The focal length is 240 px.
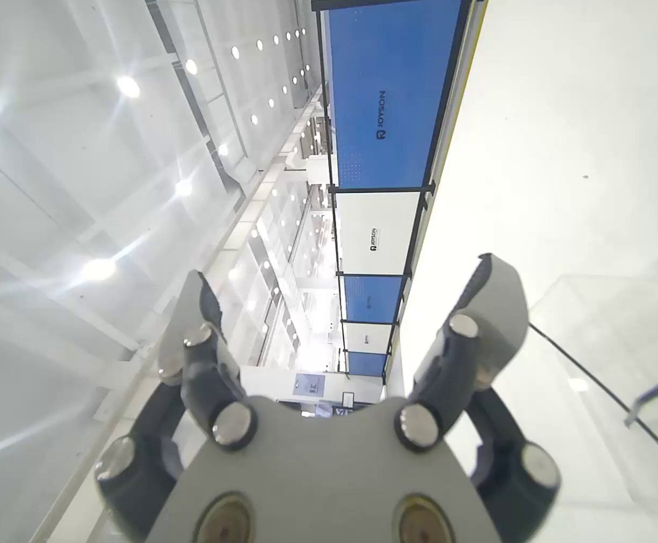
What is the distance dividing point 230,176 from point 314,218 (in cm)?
204.1

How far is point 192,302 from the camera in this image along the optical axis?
0.333 ft

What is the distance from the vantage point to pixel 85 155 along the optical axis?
244.6 centimetres

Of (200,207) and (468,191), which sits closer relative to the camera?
(468,191)

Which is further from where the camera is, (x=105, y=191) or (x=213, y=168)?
(x=213, y=168)

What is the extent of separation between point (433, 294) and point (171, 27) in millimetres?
4443

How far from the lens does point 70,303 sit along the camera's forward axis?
2552 mm

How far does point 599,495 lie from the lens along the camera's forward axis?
0.142m

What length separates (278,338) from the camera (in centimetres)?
542.3

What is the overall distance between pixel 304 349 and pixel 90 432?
353.8 centimetres

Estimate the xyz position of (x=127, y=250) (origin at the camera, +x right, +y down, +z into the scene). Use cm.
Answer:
(-228.1, -26.2, 292.8)

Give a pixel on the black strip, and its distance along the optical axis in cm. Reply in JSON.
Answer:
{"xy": [588, 373], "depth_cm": 14.8}

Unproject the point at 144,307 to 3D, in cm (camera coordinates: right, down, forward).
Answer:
(-226.5, 43.4, 321.8)

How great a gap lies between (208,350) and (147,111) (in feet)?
12.948

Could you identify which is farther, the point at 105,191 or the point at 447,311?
the point at 105,191

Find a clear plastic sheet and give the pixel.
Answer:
(592, 310)

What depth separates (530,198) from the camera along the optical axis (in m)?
0.197

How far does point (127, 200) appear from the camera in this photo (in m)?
2.829

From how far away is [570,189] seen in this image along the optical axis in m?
0.155
